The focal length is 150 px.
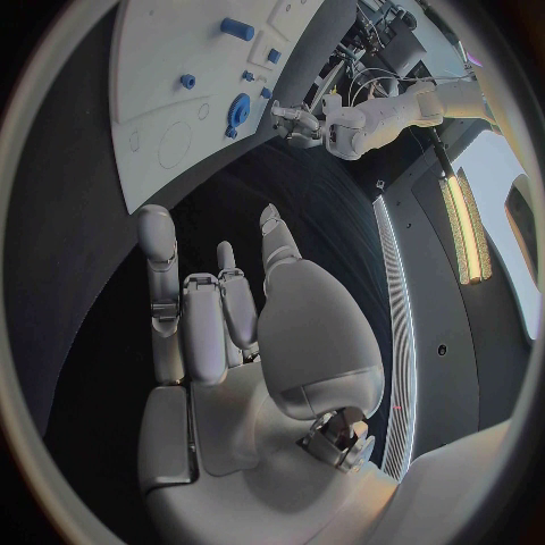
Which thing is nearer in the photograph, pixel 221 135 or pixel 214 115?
pixel 214 115

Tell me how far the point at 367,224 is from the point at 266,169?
1615 millimetres

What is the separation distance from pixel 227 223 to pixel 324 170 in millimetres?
1753

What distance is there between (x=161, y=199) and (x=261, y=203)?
0.76 metres

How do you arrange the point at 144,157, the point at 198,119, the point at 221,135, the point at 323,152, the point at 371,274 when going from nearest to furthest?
the point at 144,157
the point at 198,119
the point at 221,135
the point at 371,274
the point at 323,152

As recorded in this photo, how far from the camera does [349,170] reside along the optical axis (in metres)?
2.57

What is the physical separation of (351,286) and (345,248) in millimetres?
325

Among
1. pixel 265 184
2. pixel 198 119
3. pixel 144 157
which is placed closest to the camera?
pixel 144 157

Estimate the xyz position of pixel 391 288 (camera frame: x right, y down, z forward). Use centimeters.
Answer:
(136.5, 14.6, 137.4)

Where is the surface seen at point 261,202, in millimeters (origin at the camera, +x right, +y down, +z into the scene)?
(-42, -354, 928)

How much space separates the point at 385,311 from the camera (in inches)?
46.37

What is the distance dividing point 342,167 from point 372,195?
84.9 centimetres

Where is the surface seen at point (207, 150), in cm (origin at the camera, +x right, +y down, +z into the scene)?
(-12.2, -19.5, 25.4)

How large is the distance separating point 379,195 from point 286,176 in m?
2.72

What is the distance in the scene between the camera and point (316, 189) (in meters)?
1.44

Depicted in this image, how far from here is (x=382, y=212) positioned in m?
2.33

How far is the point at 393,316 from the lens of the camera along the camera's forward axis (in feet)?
3.79

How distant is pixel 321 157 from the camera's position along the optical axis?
215.0cm

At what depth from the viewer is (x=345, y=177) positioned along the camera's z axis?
236.5cm

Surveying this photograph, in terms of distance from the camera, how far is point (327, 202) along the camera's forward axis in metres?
1.43

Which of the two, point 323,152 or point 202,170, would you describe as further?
point 323,152

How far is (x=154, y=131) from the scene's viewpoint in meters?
0.12

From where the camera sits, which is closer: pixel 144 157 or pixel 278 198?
pixel 144 157
